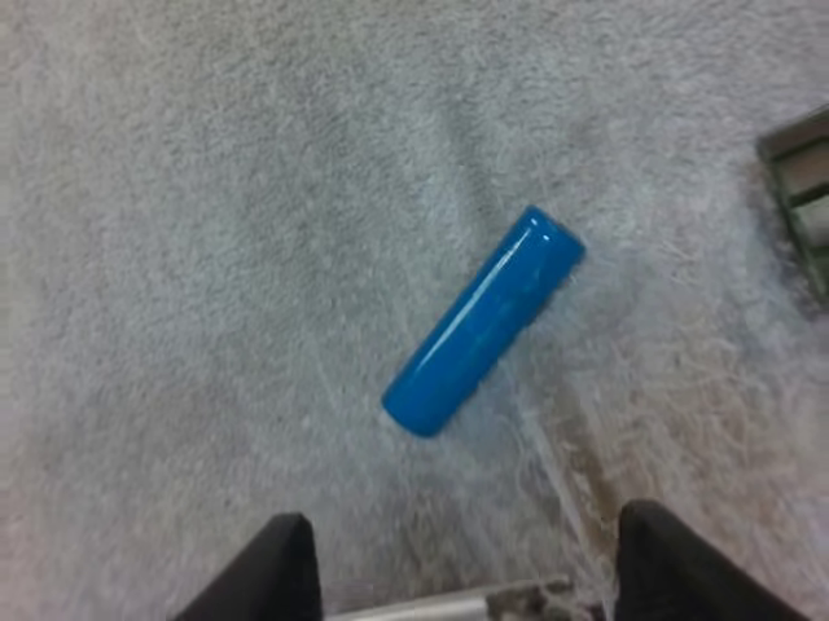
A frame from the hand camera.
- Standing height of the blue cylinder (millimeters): 18
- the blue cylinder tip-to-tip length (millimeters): 64
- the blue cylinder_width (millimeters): 17
